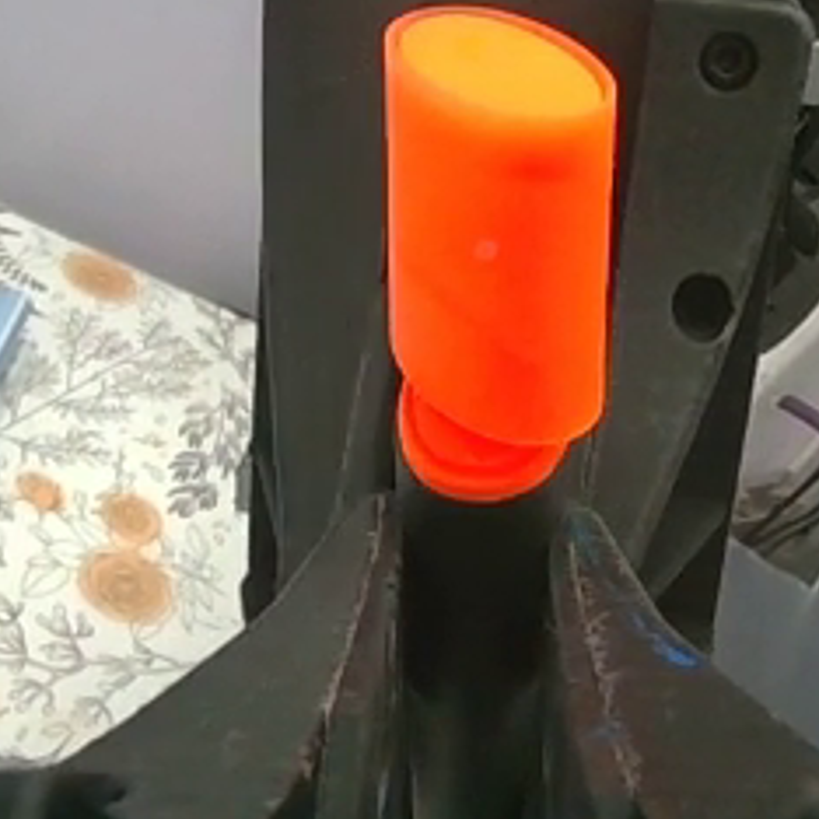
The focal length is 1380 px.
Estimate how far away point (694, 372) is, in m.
0.177
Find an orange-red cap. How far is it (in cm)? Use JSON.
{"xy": [495, 106], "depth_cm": 10.6}
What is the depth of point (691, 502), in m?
0.205
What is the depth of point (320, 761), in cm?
7.9
